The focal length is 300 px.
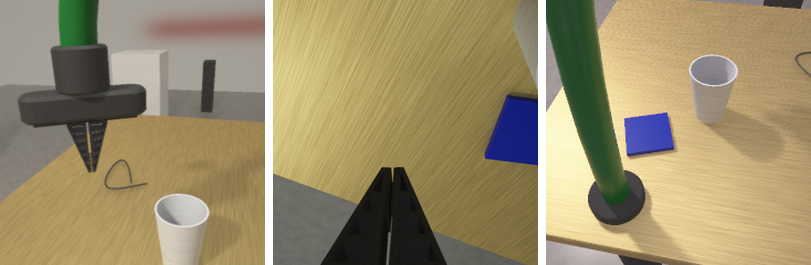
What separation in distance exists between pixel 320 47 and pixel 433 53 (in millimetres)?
114

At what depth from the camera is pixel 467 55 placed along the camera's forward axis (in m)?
0.312

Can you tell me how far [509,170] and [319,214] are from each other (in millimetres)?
1396

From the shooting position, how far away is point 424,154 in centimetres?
38.8

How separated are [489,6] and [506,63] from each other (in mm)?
61

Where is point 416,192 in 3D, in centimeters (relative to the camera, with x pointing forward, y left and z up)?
(42.9, -1.6, -8.5)

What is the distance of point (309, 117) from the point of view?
36.0 cm

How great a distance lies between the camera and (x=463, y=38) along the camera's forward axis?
30.2 cm

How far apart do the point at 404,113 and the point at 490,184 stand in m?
0.164

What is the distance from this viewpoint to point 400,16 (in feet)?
0.956

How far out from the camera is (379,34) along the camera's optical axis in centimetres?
30.1

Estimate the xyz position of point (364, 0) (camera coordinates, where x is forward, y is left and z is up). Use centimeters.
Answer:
(28.4, 3.7, 12.1)

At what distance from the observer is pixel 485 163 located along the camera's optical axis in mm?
395

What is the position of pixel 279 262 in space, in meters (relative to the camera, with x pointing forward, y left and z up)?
(1.879, 0.783, -0.809)

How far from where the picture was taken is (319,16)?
29.4 centimetres

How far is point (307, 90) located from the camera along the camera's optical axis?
33.9cm
